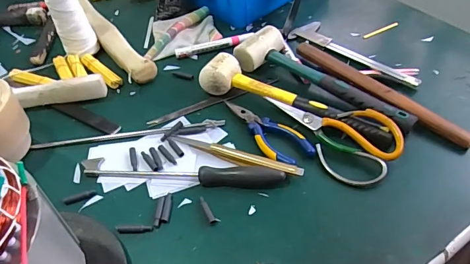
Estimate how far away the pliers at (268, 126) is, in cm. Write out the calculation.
Edge pixels: (230, 110), (313, 146)
Actual size parallel to the image plane ~ 12.3 cm
Size in the image = sqrt((313 - 230)**2 + (146 - 110)**2) = 90 px
Focal length ~ 380 px
Distance from the camera = focal length * actual size / size in the image = 380 * 12.3 / 90 = 51.9 cm
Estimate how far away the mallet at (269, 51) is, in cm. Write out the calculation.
Edge pixels: (235, 46), (417, 118)
Actual size parallel to the image plane ~ 28.8 cm
Size in the image = sqrt((417 - 235)**2 + (118 - 46)**2) = 196 px
Distance from the camera = focal length * actual size / size in the image = 380 * 28.8 / 196 = 55.8 cm
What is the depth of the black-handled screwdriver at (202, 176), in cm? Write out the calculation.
Edge pixels: (84, 167), (286, 179)
Actual size parallel to the image plane ~ 25.5 cm
Size in the image = sqrt((286 - 84)**2 + (179 - 167)**2) = 202 px
Distance from the camera = focal length * actual size / size in the image = 380 * 25.5 / 202 = 48.0 cm
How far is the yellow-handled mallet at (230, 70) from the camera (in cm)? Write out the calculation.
Edge pixels: (199, 72), (391, 134)
Actual size parallel to the image plane ~ 28.0 cm
Size in the image = sqrt((391 - 199)**2 + (134 - 72)**2) = 202 px
Distance from the camera = focal length * actual size / size in the image = 380 * 28.0 / 202 = 52.7 cm
